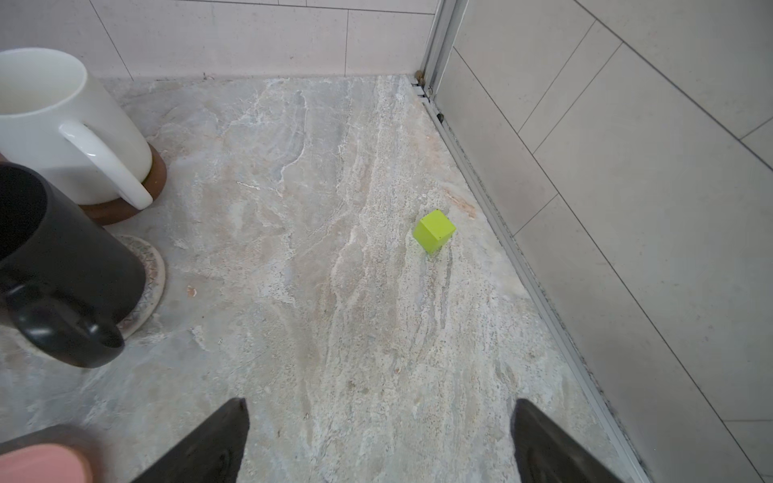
Operator: How wide should I open the fingers to get around the green cube? I need it in m. Return JSON.
Robot: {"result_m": 0.039}
Operator: which is nearer, the plain white mug or the black cup
Return JSON.
Robot: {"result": "black cup"}
Operator: Depth reading at the green cube? I need it in m. Return JSON.
Robot: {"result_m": 0.289}
